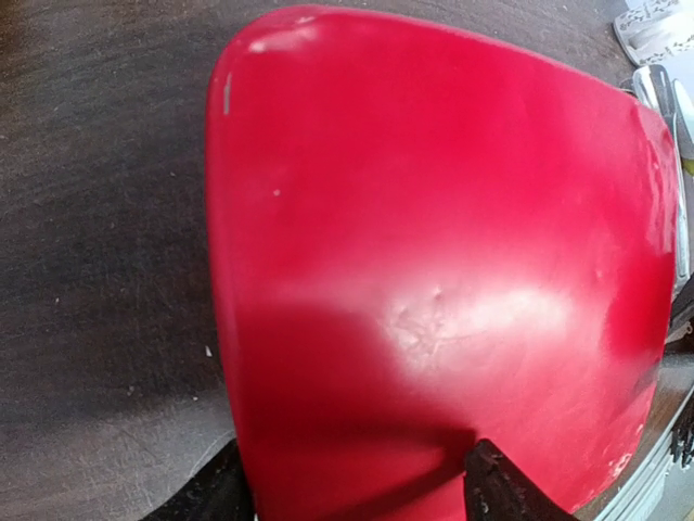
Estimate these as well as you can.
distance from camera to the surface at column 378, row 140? I'd say 2.8 inches.
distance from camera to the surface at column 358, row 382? I'd say 3.0 inches.
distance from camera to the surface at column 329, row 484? I'd say 3.0 inches.
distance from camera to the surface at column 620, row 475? I'd say 11.0 inches.
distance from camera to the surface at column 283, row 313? I'd say 2.8 inches.
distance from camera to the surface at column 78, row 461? I'd say 4.5 inches.
